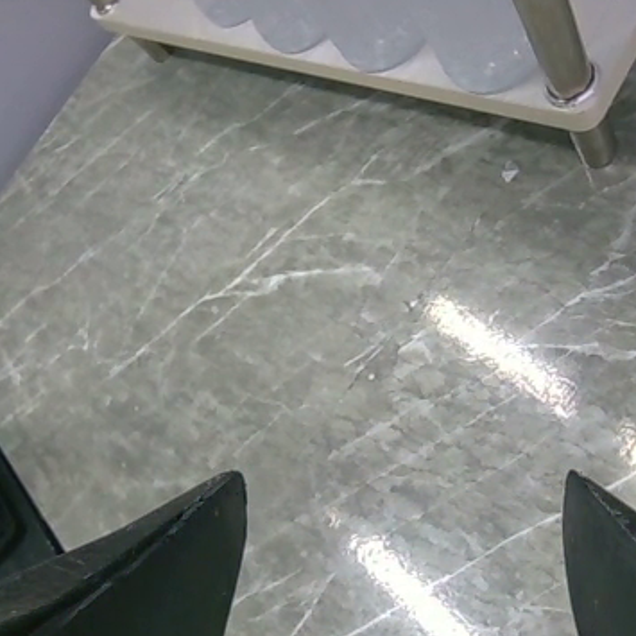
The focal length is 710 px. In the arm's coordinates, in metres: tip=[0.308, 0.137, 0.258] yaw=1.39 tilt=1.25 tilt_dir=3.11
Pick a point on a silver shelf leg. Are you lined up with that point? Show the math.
Silver shelf leg: pixel (541, 17)
Spot straight below the gripper: (621, 585)
Offset right in the picture ≈ 0.009 m, ignoring height (the point only appears left of the landing spot because of the viewpoint)
Offset up in the picture ≈ 0.250 m
Picture right, in the arm's axes = (cos(yaw), sin(yaw)) = (cos(1.39), sin(1.39)) = (0.180, 0.984)
Picture up, in the arm's axes = (-sin(yaw), cos(yaw)) = (-0.984, 0.180)
Move = offset right * picture right + offset up * picture up = 0.009 * (0.180, 0.984) + 0.250 * (-0.984, 0.180) = (-0.244, 0.054) m
Target = tip + move = (0.308, 0.137) + (-0.244, 0.054) = (0.064, 0.191) m
Length of the move = sqrt((-0.244)^2 + 0.054^2) = 0.250 m
Lined up (within 0.02 m)? 0.250 >= 0.02, so no
